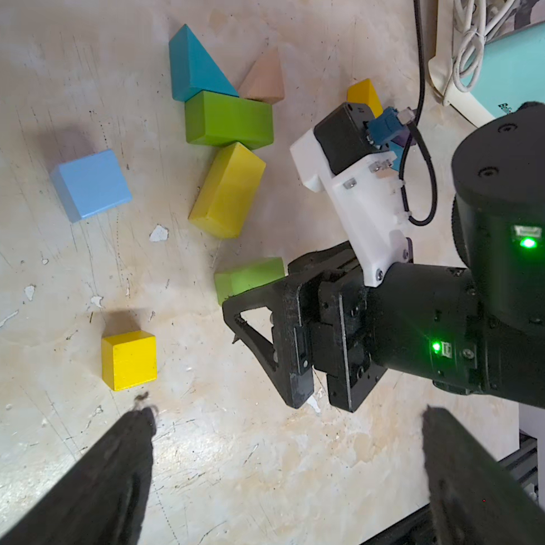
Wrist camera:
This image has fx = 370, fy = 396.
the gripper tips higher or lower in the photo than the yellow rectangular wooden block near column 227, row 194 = lower
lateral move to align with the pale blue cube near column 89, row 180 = left 10.6 centimeters
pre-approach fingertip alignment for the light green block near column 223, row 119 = left 4.1 centimeters, then up 2.8 centimeters
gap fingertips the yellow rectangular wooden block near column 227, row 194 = 18.9 centimeters
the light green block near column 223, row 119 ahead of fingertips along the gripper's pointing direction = 20.6 centimeters
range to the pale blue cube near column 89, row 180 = 20.7 centimeters
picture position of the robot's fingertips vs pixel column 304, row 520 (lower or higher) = higher
